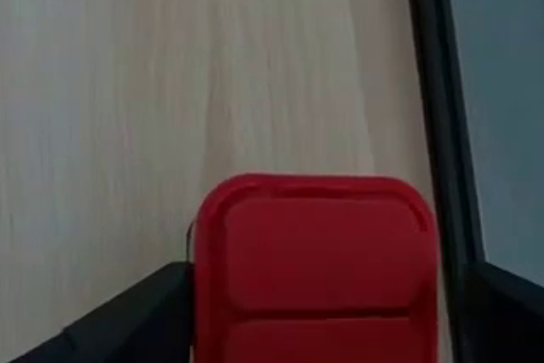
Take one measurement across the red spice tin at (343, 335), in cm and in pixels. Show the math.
Actual size: about 4.6 cm
Edges: (195, 335), (437, 335)
Size in pixels = 437 - 195 = 242 px
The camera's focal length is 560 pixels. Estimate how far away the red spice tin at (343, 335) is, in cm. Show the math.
Distance = focal length * actual size / size in pixels = 560 * 4.6 / 242 = 10.6 cm
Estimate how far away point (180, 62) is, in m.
0.187
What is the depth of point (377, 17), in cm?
35.9
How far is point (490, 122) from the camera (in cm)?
123.2
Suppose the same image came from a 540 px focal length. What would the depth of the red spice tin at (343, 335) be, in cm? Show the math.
Distance = focal length * actual size / size in pixels = 540 * 4.6 / 242 = 10.3 cm
